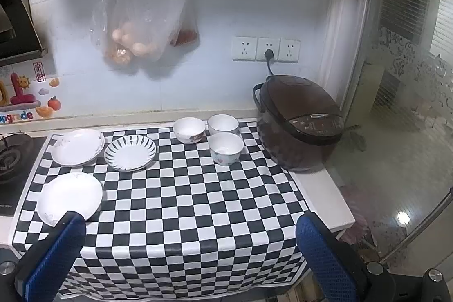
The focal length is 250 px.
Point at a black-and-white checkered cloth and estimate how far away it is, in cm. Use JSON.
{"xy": [184, 227], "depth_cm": 63.0}
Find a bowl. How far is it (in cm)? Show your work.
Location: (225, 146)
Edges: (223, 132), (230, 163)
Size in the image = √((230 - 223)² + (163 - 132)²) = 32 px
Physical size ≈ 10.9 cm
Depth = focal length · physical size / size in the image = 250 · 10.9 / 32 = 85.2 cm
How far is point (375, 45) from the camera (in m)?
0.620
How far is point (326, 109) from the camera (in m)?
0.693
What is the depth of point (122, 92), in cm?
93.4
